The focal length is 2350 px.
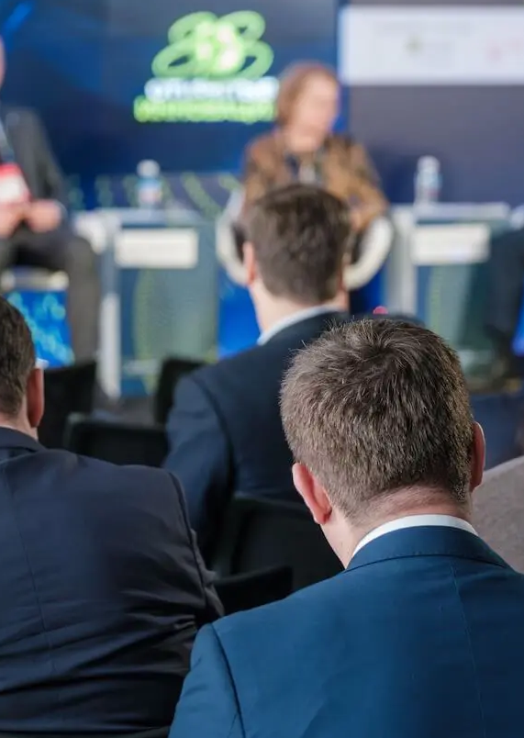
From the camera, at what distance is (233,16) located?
12775 mm

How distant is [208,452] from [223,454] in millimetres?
32

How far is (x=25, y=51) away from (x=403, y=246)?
2311 millimetres

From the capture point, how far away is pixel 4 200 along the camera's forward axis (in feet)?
36.4

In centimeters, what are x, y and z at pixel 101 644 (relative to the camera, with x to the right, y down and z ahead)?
(-21, 37, 312)

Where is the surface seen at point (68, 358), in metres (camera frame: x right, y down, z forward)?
(-1.04, -0.06, 12.58)

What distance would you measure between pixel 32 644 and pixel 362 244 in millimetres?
8567

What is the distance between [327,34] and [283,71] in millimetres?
330

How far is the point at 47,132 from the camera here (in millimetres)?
12715

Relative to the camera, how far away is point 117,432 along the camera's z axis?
5638mm

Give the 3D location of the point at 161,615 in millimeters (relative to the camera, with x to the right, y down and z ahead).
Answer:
(-141, 344, 3272)

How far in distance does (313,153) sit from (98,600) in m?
8.40

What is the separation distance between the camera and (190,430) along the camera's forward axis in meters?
5.05

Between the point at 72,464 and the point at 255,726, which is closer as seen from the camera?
the point at 255,726

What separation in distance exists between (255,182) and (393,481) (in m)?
8.79

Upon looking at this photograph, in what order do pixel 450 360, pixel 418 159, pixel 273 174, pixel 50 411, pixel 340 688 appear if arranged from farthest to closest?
1. pixel 418 159
2. pixel 273 174
3. pixel 50 411
4. pixel 450 360
5. pixel 340 688

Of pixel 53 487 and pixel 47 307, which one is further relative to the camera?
pixel 47 307

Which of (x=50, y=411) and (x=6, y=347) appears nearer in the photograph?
(x=6, y=347)

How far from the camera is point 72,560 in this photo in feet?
10.4

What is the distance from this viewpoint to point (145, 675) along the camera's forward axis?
3.15 metres

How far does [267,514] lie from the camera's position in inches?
175

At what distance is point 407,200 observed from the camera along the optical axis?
43.9ft

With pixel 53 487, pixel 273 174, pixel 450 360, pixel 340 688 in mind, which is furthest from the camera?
pixel 273 174
